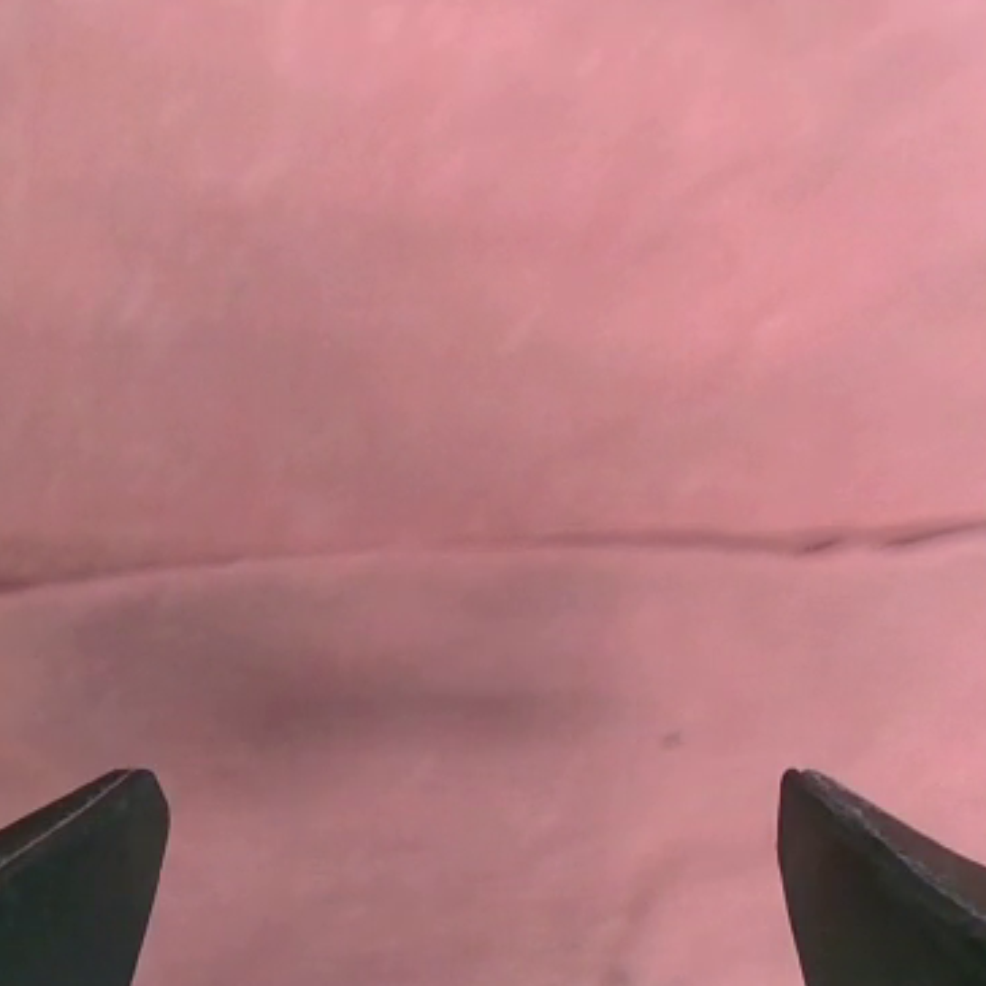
Tell me the distance from the camera to the red cloth at pixel column 418, row 407. Measure in metres. Return JSON.

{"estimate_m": 0.184}

lateral offset of the red cloth at pixel column 418, row 407 from the gripper fingers? Measure in metres. Return JSON. Positive means right.

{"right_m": -0.010}

